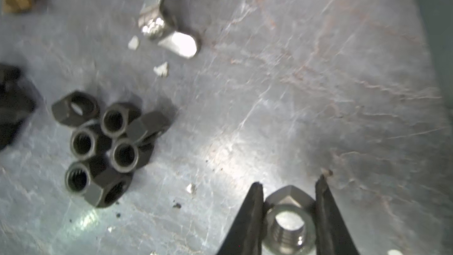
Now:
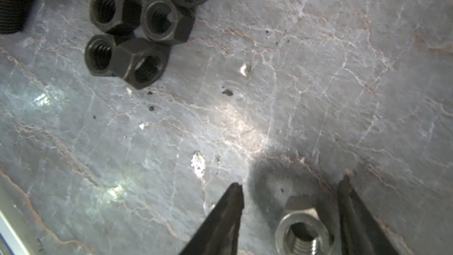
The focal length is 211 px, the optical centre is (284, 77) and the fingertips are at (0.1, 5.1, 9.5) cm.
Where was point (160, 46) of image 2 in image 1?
[125, 175]
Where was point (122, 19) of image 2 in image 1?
[96, 151]
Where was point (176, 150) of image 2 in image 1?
[137, 249]
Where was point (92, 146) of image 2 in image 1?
[67, 245]
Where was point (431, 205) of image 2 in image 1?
out of view
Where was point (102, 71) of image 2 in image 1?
[79, 191]
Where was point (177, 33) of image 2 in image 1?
[138, 165]
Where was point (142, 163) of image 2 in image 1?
out of view
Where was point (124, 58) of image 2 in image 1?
[96, 192]
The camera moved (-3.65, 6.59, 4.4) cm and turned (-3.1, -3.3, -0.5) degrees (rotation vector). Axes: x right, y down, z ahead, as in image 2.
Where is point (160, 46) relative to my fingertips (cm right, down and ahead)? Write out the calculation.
Match in image 1: (125, 175)
Lens distortion: small, but non-square pixels can throw off triangulation
Depth by eye ≈ 10.9 cm
Right of the camera = (x - centre x) × depth / focal length = (160 - 284) × 10.9 / 211 = -6.4 cm
Down from the camera = (y - centre y) × depth / focal length = (46 - 77) × 10.9 / 211 = -1.6 cm
From the fingertips = (right, down, depth) - fingertips = (-6.4, -1.6, 10.9) - (0.1, 5.1, 9.5) = (-6.5, -6.7, 1.4) cm
Between the fingers? no
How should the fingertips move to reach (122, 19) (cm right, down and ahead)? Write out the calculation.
Match in image 1: (96, 151)
Lens distortion: small, but non-square pixels can throw off triangulation
Depth by eye ≈ 10.8 cm
Right of the camera ≈ -8.3 cm
Down from the camera ≈ -2.8 cm
From the fingertips = (right, down, depth) - fingertips = (-8.3, -2.8, 10.8) - (0.1, 5.1, 9.5) = (-8.4, -7.9, 1.3) cm
Between the fingers? no
